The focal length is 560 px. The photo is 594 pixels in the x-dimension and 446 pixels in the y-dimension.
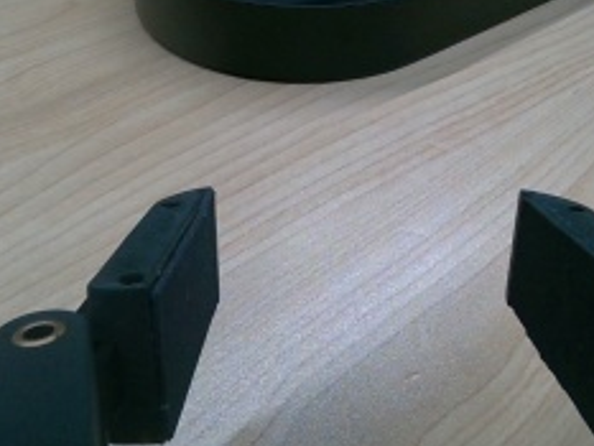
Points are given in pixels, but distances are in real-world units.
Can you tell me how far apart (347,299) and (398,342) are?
0.056 ft

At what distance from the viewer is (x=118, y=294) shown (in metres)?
0.069

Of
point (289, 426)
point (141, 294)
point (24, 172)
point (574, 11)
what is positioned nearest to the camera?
point (141, 294)

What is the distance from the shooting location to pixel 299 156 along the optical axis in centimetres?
18.0

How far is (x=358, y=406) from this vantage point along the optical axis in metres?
0.125

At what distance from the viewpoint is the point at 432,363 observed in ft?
0.433

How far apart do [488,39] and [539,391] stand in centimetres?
15.7

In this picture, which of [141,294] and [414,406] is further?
[414,406]

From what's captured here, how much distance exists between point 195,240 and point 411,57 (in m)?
0.155

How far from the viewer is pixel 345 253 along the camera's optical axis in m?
0.154

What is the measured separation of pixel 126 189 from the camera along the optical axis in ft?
0.557

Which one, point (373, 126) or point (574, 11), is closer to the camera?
point (373, 126)

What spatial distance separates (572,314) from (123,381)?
0.063 metres

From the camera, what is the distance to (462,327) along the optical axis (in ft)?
0.453

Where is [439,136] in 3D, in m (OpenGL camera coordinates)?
(0.049, 0.030, -0.187)

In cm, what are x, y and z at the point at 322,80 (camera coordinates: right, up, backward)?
(1.0, 5.4, -20.6)

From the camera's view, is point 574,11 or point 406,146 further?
point 574,11

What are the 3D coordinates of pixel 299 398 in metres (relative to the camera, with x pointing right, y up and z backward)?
(0.001, -0.039, -0.126)

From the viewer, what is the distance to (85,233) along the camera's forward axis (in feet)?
0.520

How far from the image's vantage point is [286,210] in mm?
164

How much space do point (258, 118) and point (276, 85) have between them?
2.1 cm

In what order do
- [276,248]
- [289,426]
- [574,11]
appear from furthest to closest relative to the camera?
[574,11], [276,248], [289,426]

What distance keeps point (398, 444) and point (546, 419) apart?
0.034 meters
